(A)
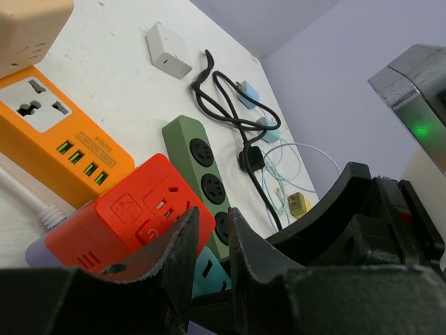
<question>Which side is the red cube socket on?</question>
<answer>left</answer>
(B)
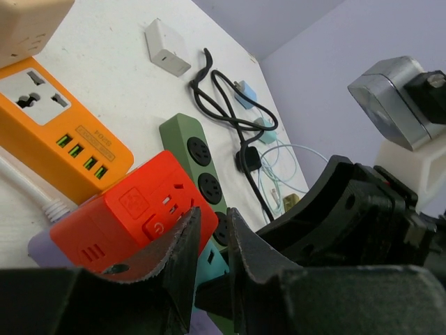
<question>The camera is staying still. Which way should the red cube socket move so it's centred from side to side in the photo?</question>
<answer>right</answer>
